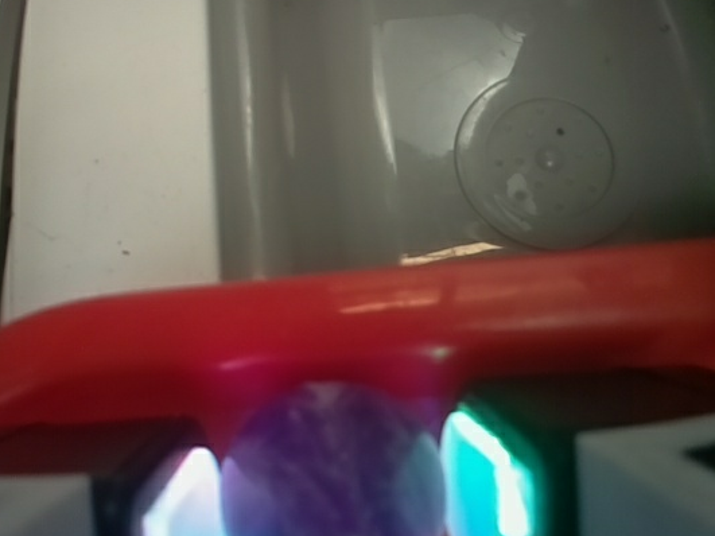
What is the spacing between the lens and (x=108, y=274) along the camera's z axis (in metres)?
0.079

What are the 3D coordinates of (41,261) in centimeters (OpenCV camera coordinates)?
(-6.0, -0.1, 7.9)

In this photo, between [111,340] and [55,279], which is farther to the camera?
[55,279]

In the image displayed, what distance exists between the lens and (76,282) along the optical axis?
0.079 m

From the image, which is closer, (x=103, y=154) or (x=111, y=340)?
(x=111, y=340)

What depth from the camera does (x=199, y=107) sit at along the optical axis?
85 mm

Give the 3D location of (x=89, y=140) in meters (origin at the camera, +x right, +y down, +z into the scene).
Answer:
(-0.052, -0.025, 0.083)

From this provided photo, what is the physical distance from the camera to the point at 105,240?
80 mm

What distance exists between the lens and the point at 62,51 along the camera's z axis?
0.285ft

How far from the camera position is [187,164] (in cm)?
8.3

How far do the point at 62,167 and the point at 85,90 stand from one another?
0.017 metres

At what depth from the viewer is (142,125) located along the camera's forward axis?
84 millimetres

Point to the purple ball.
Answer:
[331,494]

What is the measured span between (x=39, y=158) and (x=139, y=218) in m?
0.025

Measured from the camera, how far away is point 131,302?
0.194 feet
